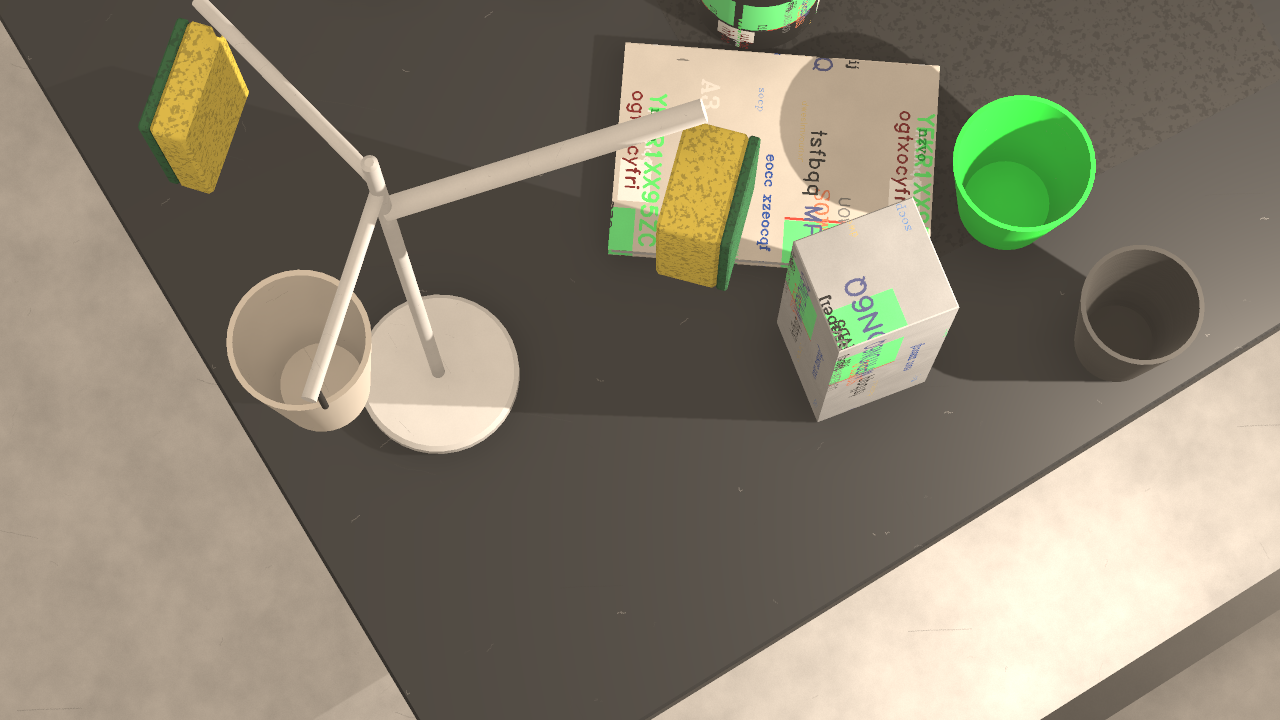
1. Determine the distance from the sponge @ (194,106) to the cup @ (289,343). No need to be exact.
It comes to 15 cm.
2. Work out how much farther the book @ (807,132) lies from the camera than the sponge @ (194,106) does. No need to be exact.
By about 41 cm.
3. What depth does the camera see the cup @ (289,343) at? No need to be exact.
Roughly 148 cm from the viewpoint.
4. I'd like the distance from the camera to pixel (889,108). No need to be exact.
Pixel (889,108) sits about 181 cm away.
5. Pixel (1065,212) closer than pixel (1145,567)?
yes
6. Is pixel (1196,386) set back farther from the camera than pixel (651,110)?
yes
7. camera to pixel (906,125) distance pls
No need to be exact.
Close to 181 cm.
